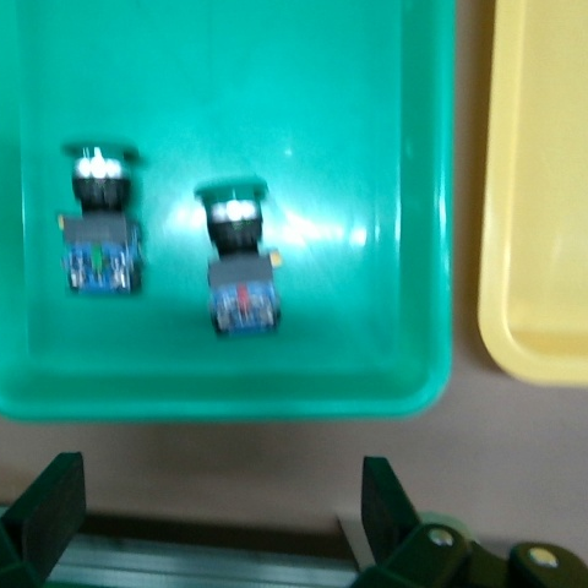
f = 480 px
To move the yellow tray at x=565, y=239 closer to the middle of the picture, which way would it have to go, left or right? Answer: left
Would the yellow tray at x=565, y=239 appear on the left or right if this photo were shown mirrored? Answer: left
